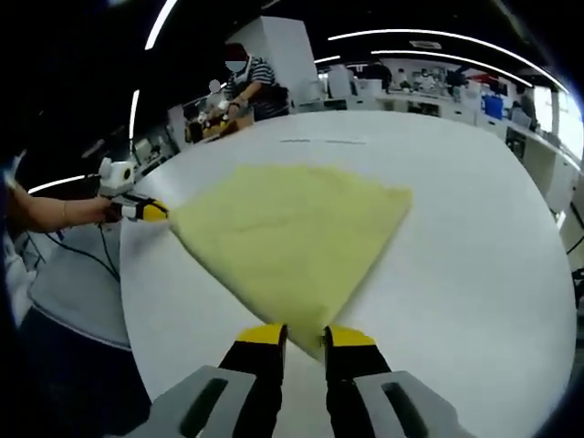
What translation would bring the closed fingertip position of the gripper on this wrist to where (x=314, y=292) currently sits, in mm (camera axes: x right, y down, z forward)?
(-2, -10, 20)

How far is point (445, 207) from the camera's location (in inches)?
7.57

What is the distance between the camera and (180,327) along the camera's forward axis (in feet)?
0.489

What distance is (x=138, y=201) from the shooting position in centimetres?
27.1

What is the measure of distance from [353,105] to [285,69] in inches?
49.59

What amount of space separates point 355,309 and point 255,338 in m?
0.082

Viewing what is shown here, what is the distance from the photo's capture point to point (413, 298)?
0.422 ft

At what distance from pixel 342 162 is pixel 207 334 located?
33.8 centimetres

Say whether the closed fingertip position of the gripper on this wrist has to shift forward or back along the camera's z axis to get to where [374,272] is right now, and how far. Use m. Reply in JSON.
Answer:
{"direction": "forward", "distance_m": 0.029}

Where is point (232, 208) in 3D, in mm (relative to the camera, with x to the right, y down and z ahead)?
(-108, -42, 284)

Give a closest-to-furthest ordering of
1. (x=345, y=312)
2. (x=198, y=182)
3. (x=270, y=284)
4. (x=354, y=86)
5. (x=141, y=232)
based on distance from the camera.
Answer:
(x=345, y=312) → (x=270, y=284) → (x=141, y=232) → (x=198, y=182) → (x=354, y=86)

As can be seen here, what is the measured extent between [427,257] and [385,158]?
242 millimetres

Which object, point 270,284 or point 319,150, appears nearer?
point 270,284

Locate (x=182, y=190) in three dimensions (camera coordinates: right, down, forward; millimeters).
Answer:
(-345, -130, 468)

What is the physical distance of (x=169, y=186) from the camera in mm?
564

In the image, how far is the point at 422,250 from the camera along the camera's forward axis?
0.159m

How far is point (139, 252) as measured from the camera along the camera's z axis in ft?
0.917

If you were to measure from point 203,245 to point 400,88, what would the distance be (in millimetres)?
5587

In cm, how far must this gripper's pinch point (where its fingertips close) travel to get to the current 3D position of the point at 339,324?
2.0

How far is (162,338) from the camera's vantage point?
0.140 metres

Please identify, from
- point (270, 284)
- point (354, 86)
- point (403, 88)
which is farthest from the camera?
point (403, 88)

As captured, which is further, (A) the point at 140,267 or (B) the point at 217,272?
(A) the point at 140,267

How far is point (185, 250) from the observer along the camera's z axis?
0.241 m

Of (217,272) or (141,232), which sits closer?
(217,272)

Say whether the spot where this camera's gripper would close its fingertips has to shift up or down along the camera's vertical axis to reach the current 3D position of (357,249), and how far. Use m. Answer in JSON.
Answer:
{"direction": "up", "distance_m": 0.043}

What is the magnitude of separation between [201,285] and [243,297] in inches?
2.39

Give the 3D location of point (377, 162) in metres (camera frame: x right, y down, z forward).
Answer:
(0.136, -0.131, 0.314)
